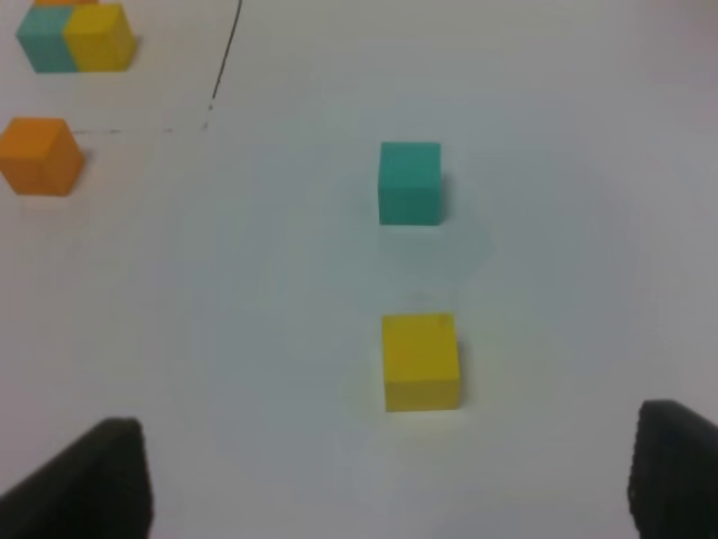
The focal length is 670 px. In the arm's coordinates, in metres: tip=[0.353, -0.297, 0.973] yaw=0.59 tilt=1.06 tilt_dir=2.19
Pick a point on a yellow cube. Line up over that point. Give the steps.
Yellow cube: pixel (421, 359)
Going straight down, the gripper lands: below the picture
Offset right in the picture ≈ 0.019 m
Offset up in the picture ≈ 0.134 m
Picture right, in the arm's axes = (cos(yaw), sin(yaw)) = (cos(0.59), sin(0.59)) = (0.831, 0.556)
Picture up, in the arm's axes = (-sin(yaw), cos(yaw)) = (-0.556, 0.831)
Move = offset right × picture right + offset up × picture up = 0.019 × (0.831, 0.556) + 0.134 × (-0.556, 0.831) = (-0.059, 0.122) m
Goal = tip + move = (0.353, -0.297) + (-0.059, 0.122) = (0.294, -0.175) m
Length of the move = √((-0.059)² + 0.122²) = 0.136 m
Lined up to begin with (within 0.02 m)? 0.136 ≥ 0.02, so no
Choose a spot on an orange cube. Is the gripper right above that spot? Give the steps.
Orange cube: pixel (39, 155)
Going straight down, the gripper lands: below the picture
Offset right in the picture ≈ -0.226 m
Offset up in the picture ≈ 0.296 m
Picture right, in the arm's axes = (cos(yaw), sin(yaw)) = (cos(0.59), sin(0.59)) = (0.831, 0.556)
Picture up, in the arm's axes = (-sin(yaw), cos(yaw)) = (-0.556, 0.831)
Move = offset right × picture right + offset up × picture up = -0.226 × (0.831, 0.556) + 0.296 × (-0.556, 0.831) = (-0.352, 0.120) m
Goal = tip + move = (0.353, -0.297) + (-0.352, 0.120) = (0.001, -0.177) m
Length of the move = √((-0.352)² + 0.120²) = 0.372 m
Lined up (within 0.02 m)? 0.372 ≥ 0.02, so no
